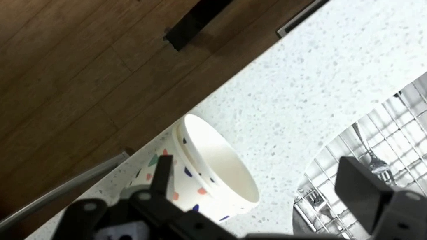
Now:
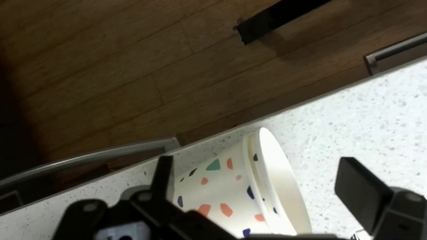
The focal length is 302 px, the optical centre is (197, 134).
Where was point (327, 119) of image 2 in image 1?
[245, 92]
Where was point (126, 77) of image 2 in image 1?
[73, 113]
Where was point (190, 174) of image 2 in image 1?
[136, 175]
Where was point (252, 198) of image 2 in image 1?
[190, 176]
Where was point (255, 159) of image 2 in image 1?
[184, 142]
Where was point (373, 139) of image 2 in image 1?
[288, 98]
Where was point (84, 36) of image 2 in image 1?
[18, 85]
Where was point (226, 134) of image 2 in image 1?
[163, 131]
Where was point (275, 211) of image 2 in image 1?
[212, 181]
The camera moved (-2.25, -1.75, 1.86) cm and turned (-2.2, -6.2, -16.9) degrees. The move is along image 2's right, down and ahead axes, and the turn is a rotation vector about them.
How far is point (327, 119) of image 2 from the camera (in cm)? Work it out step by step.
Match in image 1: (245, 92)
Lens distortion: small
Without the rotation = (245, 92) rotated by (2.2, 6.2, 16.9) degrees = (291, 100)
Parallax in x = 291 − 327 = -36 px
Pixels from centre = 291 − 197 = 94 px
Depth = (focal length × move right − pixels from centre × move ahead) ÷ parallax = (302 × (-2.25) − 94 × 1.86) ÷ (-36) = (-679.5 − 174.84) ÷ (-36) = -854.34 ÷ (-36) = 23.7 cm
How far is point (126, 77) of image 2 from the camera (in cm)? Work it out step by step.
Match in image 1: (73, 113)
Lens distortion: small
Without the rotation = (73, 113) rotated by (2.2, 6.2, 16.9) degrees = (121, 73)
Parallax in x = 121 − 126 = -5 px, too small to triangulate
Estimated depth ≈ 126.6 cm
